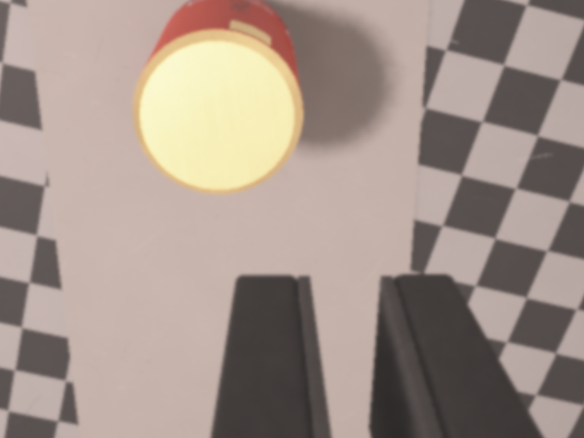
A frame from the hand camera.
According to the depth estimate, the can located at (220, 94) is 35.5 centimeters from the camera.
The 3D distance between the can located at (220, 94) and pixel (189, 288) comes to 19.2 centimeters.
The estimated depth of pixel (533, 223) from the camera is 50.9 centimeters.
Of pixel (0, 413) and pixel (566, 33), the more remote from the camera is pixel (0, 413).
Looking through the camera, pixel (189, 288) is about 51.8 centimeters away.
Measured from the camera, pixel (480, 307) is 53.2 centimeters away.
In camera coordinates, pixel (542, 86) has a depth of 47.4 centimeters.
